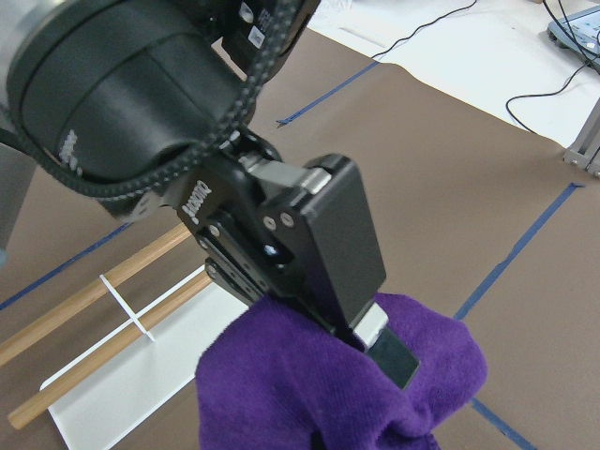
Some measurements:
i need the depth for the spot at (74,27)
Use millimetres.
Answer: It's about 129 mm away.
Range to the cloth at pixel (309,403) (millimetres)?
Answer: 142 mm or so.
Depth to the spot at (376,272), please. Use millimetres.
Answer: Estimated at 152 mm.
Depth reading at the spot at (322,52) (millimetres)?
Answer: Roughly 840 mm.
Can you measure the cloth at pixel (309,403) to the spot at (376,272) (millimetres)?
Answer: My estimate is 49 mm.
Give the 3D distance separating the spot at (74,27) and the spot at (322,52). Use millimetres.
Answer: Around 769 mm, point to point.
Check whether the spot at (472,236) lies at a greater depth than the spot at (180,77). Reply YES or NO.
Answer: YES.
